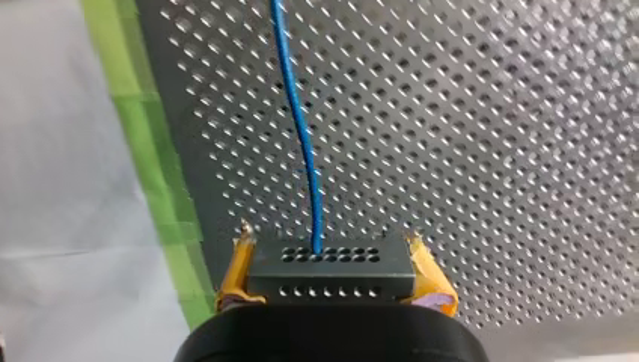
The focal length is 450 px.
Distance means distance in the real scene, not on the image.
> Between the spot at pixel (217, 97) and the spot at pixel (461, 187), how far is it?
Approximately 22.5cm.
> Between the spot at pixel (445, 139) and the spot at pixel (104, 303), how far is it?
Approximately 39.9cm.
> Between the spot at pixel (550, 50) and the spot at pixel (168, 85), how far is it?
Approximately 30.0cm.
> I'd like the distance from the camera to the spot at pixel (550, 50).
Approximately 34.3cm.
> How far is the spot at pixel (461, 187) from where the picture was taken?
Approximately 40.5cm.
> how far away is the spot at pixel (211, 245) from the camera in this shot
Approximately 44.9cm.
> what is distance of the spot at pixel (445, 139) to the camera
Approximately 38.5cm.
> From where this photo was taken, how far away is the spot at pixel (168, 85)?
Approximately 37.2cm.
